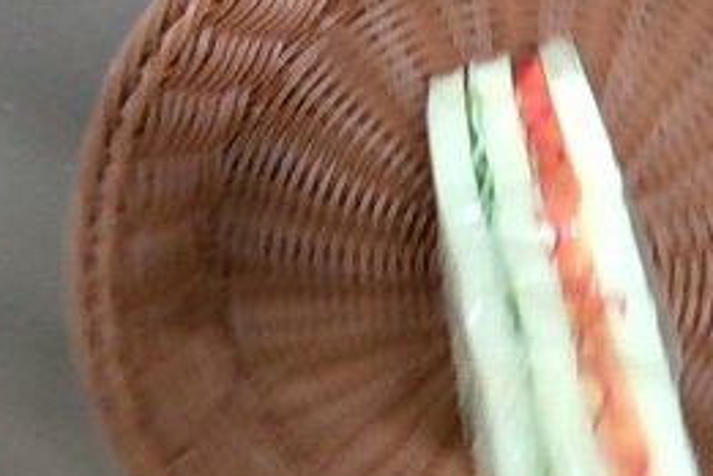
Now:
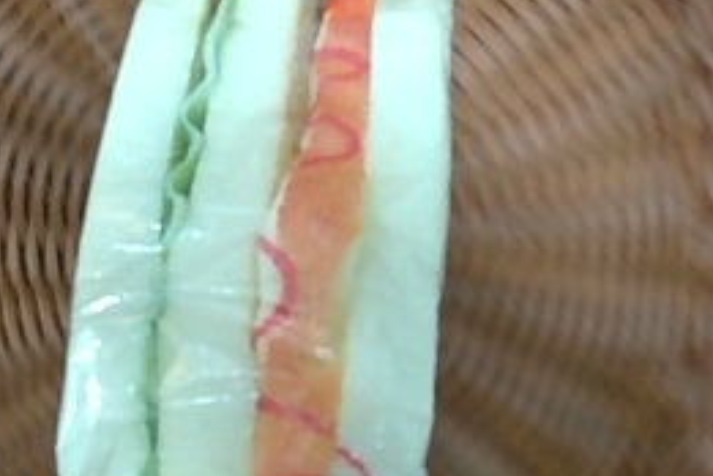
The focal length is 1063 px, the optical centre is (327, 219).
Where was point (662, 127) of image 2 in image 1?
out of view
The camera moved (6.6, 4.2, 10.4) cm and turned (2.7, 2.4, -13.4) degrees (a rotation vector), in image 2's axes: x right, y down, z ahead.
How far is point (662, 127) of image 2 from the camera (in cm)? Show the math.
Same point in image 1: out of view, so can't triangulate
Depth ≈ 24.2 cm
